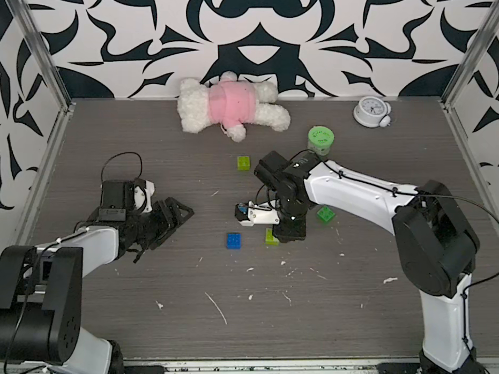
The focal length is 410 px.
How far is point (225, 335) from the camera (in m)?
0.81
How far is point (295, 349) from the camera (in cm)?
80.1
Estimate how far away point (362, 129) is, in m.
1.16
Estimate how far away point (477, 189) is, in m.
1.06
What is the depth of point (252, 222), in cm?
85.5
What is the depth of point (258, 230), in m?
0.94
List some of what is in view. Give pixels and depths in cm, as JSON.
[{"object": "white plush teddy pink shirt", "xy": [232, 104], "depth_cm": 109.6}, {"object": "white alarm clock", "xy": [369, 111], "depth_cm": 115.9}]
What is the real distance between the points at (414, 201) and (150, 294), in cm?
59.1
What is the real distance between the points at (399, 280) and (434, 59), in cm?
65.7
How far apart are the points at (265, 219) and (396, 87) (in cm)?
68.5
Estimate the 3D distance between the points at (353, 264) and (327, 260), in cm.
5.9
